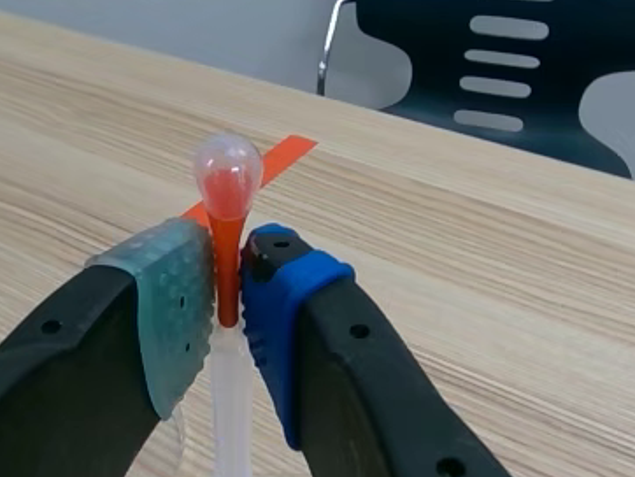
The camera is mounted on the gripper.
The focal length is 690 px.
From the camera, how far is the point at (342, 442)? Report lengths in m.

0.081 m.

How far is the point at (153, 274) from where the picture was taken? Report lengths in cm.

10.1 cm.

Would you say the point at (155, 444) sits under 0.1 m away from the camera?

Nope.

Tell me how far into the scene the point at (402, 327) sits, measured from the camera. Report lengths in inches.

11.8 in.

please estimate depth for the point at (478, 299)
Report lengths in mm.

316 mm.

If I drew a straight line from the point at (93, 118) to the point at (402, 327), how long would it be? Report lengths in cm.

26.2 cm.

